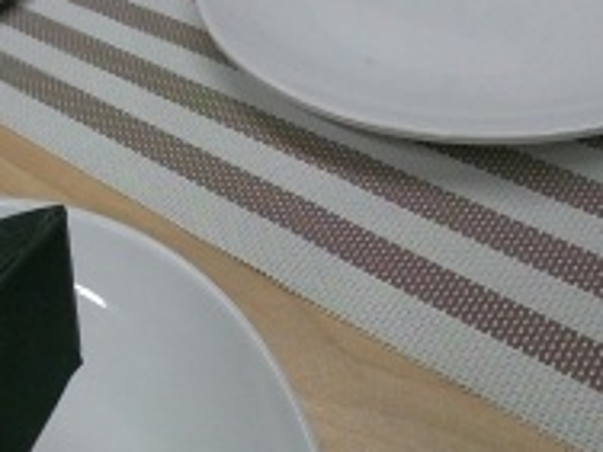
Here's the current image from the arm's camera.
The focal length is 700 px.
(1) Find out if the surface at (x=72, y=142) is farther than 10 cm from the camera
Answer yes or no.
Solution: yes
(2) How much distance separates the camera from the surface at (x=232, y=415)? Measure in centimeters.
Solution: The surface at (x=232, y=415) lies at roughly 14.7 cm from the camera.
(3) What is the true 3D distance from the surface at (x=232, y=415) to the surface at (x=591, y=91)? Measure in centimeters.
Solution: A string stretched from the surface at (x=232, y=415) to the surface at (x=591, y=91) would measure 13.4 cm.
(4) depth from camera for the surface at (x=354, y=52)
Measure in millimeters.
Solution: From the lens, the surface at (x=354, y=52) is about 225 mm away.
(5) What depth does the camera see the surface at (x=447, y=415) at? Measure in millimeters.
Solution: The distance from the camera to the surface at (x=447, y=415) is 157 mm.
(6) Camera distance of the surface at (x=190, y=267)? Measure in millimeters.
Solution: From the lens, the surface at (x=190, y=267) is about 159 mm away.
